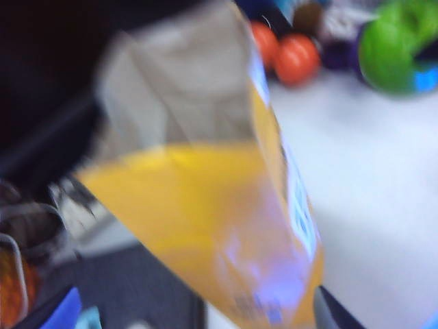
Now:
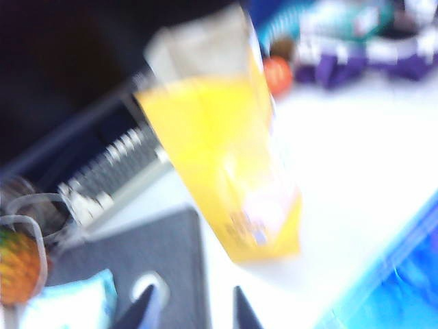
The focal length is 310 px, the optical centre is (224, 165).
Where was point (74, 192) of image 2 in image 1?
[66, 195]
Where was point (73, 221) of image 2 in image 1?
[64, 230]
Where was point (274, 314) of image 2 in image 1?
out of view
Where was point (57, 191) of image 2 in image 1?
[47, 194]
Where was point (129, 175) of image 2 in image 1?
hidden
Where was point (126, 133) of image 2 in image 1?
hidden
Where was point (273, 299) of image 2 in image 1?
out of view
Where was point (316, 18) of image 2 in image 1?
out of view
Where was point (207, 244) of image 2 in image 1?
hidden
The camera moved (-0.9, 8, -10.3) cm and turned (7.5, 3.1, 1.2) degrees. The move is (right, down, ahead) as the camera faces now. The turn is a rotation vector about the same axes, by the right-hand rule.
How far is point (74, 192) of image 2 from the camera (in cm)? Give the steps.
In image 1: (66, 195)
Lens distortion: small
With the camera's turn undone = (66, 195) rotated by (-7.5, -3.1, -1.2) degrees = (41, 242)
Shift in y = 242 − 192 = 50 px
Pixels from centre = 242 − 165 = 77 px
Depth = (focal length × move down − pixels from centre × move ahead) / shift = (310 × 8 − 77 × (-10.3)) / 50 = (2480 − (-793.1)) / 50 = 3273.1 / 50 = 65.5 cm
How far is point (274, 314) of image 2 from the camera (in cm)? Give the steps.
In image 1: out of view, so can't triangulate
Depth by eye ≈ 36.7 cm
